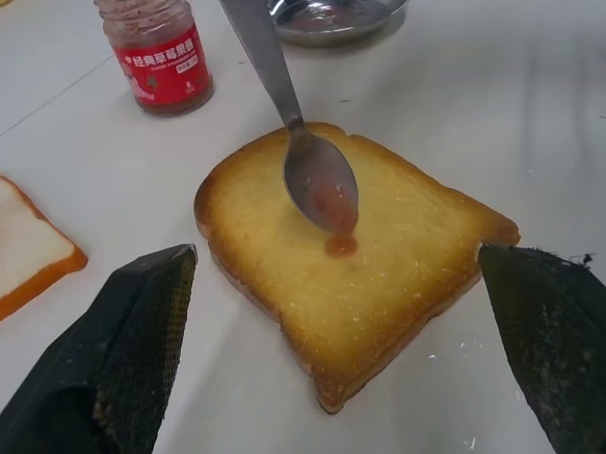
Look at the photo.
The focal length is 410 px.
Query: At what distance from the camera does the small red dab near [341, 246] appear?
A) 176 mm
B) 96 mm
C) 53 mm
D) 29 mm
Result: A
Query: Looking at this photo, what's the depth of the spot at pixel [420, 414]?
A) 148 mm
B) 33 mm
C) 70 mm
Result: A
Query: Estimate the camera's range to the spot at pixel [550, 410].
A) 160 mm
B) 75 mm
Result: B
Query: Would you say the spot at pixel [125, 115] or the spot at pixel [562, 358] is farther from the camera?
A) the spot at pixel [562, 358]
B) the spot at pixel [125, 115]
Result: B
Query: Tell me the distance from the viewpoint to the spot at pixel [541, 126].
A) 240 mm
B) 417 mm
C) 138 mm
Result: A
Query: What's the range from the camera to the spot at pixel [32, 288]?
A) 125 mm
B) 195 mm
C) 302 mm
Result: B
